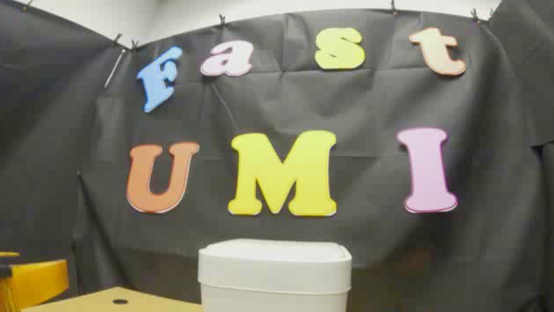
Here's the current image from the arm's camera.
The z-distance from the camera to the spot at pixel column 228, row 284 is 0.303 meters.
distance from the spot at pixel column 176, row 84 to the spot at pixel column 94, row 163 is roughly 0.532 meters
The distance from the camera to the spot at pixel column 424, row 36 is 0.922 meters.
The direct distance between the spot at pixel column 340, row 117 and the spot at pixel column 424, row 36 works out to 0.550 meters.
The spot at pixel column 176, row 84 sits 1.165 meters from the camera.
Seen from the camera, the spot at pixel column 185, row 303 lies at a depth of 0.784 meters.
Comparing how far the spot at pixel column 94, row 163 and the spot at pixel column 180, row 18 are from the camera, the nearer is the spot at pixel column 94, row 163.
The spot at pixel column 340, row 117 appears at a camera distance of 0.928 meters.
